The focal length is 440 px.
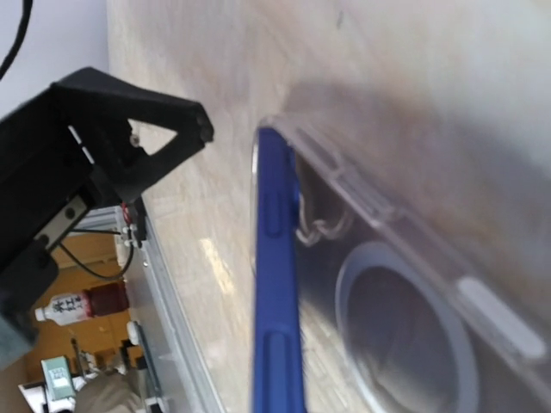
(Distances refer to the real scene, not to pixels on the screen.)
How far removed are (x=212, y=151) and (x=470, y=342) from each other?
168 millimetres

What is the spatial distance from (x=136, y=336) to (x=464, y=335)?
3.132ft

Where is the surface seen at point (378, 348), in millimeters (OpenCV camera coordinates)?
(30, 39, 117)

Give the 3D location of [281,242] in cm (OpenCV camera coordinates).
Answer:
(0.2, 0.7, 8.4)

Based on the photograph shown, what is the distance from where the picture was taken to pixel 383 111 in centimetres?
10.1

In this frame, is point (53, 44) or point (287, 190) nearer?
point (287, 190)

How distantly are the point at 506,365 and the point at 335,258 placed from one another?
0.197ft

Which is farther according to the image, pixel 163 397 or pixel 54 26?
pixel 163 397

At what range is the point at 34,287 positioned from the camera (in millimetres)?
170

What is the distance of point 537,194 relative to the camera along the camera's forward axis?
6.8 centimetres

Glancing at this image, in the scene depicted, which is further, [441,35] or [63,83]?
[63,83]

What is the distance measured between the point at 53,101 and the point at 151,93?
5.5cm

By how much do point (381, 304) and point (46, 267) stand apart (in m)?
0.142

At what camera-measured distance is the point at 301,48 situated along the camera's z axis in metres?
0.128

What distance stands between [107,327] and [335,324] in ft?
27.431

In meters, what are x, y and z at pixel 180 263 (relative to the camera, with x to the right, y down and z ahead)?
(-0.076, 0.048, 0.362)

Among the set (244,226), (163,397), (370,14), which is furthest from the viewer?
(163,397)

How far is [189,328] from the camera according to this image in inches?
14.96

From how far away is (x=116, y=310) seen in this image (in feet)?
3.359

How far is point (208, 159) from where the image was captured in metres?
0.233

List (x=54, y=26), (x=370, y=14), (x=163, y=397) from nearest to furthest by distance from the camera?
(x=370, y=14) → (x=54, y=26) → (x=163, y=397)

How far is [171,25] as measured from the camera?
0.838ft

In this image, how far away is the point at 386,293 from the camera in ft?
0.355
